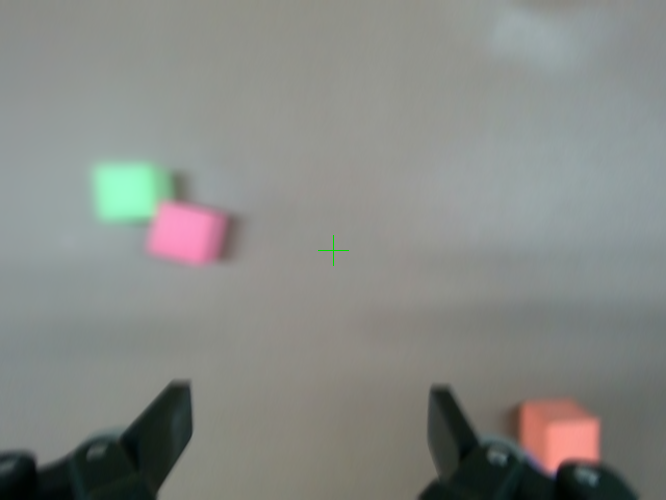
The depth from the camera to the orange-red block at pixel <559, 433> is 472 mm.
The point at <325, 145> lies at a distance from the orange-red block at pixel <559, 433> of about 445 mm.
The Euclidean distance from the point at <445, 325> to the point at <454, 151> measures 221 mm.
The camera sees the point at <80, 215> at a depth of 498 mm.
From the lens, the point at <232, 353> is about 514 mm away.
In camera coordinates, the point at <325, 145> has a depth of 500 mm.
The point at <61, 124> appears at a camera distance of 490 mm.
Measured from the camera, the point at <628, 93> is 506 mm away.
